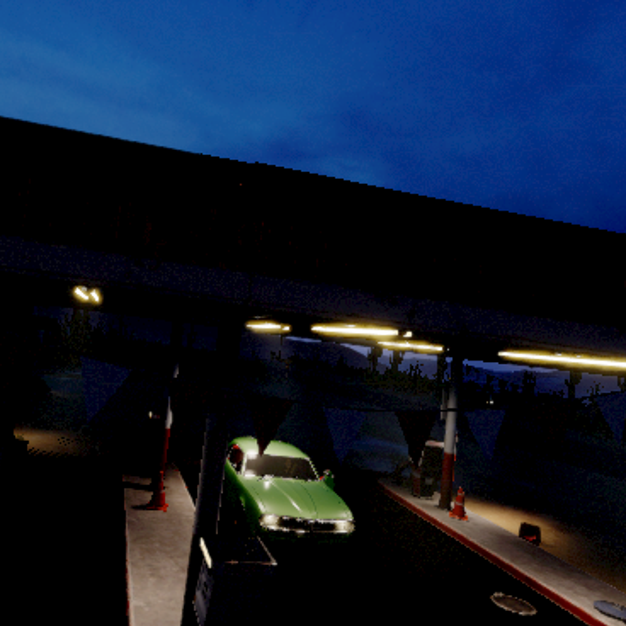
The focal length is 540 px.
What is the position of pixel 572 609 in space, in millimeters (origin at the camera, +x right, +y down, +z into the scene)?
(4141, 4849, 10133)

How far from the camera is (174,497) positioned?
11701 millimetres

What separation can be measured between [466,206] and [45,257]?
8.16ft

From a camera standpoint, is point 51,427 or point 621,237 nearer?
point 621,237

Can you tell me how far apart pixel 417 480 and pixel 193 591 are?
10.3 metres

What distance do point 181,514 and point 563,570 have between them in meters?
7.39

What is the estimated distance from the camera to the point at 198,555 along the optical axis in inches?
238

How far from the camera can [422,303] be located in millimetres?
3464

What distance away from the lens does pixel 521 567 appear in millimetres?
11386

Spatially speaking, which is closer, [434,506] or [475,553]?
[475,553]

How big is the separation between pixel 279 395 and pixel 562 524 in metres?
28.4

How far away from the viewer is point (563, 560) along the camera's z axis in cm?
1229

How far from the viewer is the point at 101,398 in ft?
10.2

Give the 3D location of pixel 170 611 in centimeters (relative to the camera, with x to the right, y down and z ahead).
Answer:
(-187, 386, 708)

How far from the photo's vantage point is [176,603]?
7.32 metres

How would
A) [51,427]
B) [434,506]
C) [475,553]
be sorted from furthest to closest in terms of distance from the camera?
[51,427] → [434,506] → [475,553]

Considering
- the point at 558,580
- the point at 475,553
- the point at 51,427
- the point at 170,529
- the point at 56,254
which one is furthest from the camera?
the point at 51,427

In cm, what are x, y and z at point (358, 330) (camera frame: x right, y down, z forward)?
(58, 23, 778)

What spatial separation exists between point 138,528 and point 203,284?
8.16 meters

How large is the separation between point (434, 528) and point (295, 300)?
11.9 meters

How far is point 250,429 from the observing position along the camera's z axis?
2337 centimetres

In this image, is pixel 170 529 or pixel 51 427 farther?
pixel 51 427

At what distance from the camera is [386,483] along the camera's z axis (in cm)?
1641
